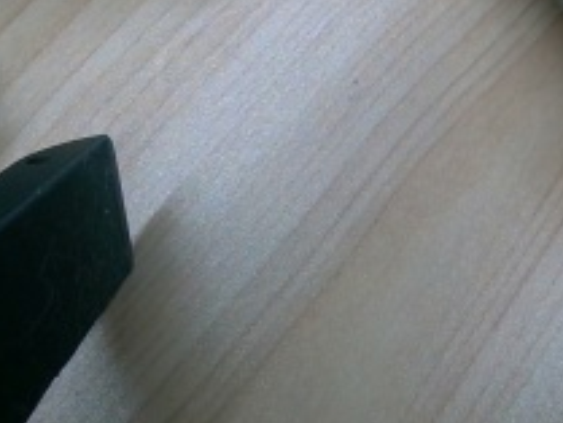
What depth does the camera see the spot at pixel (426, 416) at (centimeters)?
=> 8.5 centimeters
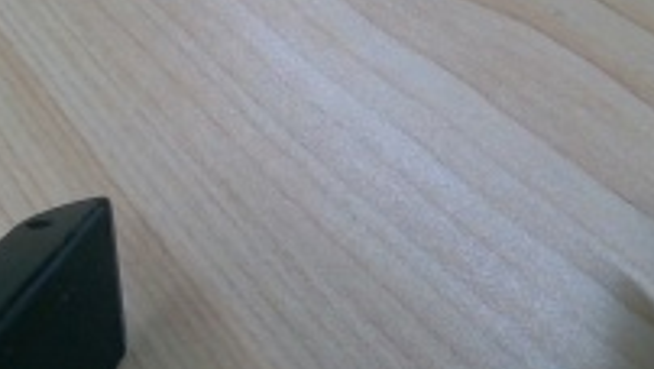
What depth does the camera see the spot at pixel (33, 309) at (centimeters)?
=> 6.9 centimeters
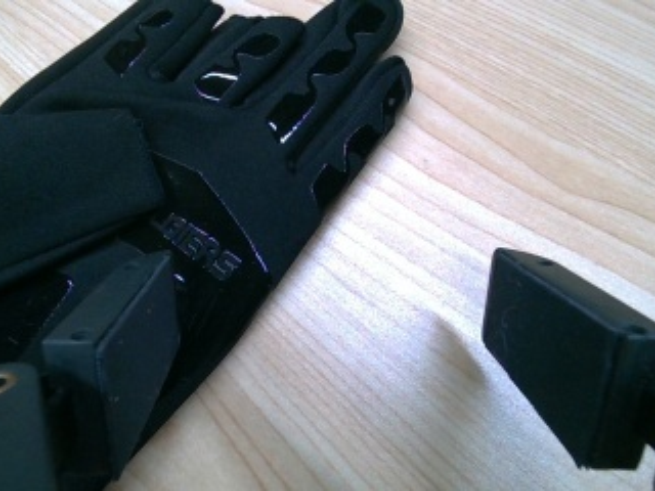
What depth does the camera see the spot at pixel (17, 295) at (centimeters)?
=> 8.9 centimeters
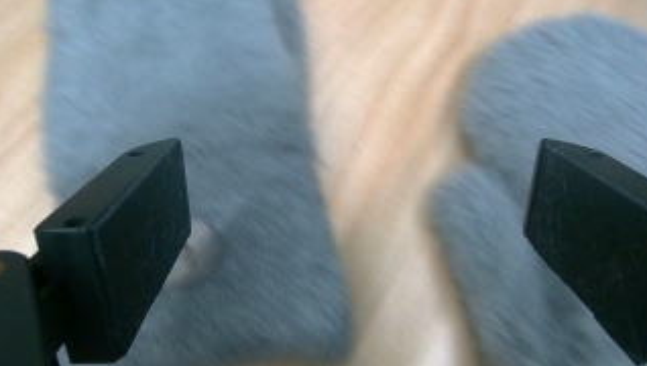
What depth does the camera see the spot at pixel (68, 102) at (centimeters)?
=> 16.5 centimeters
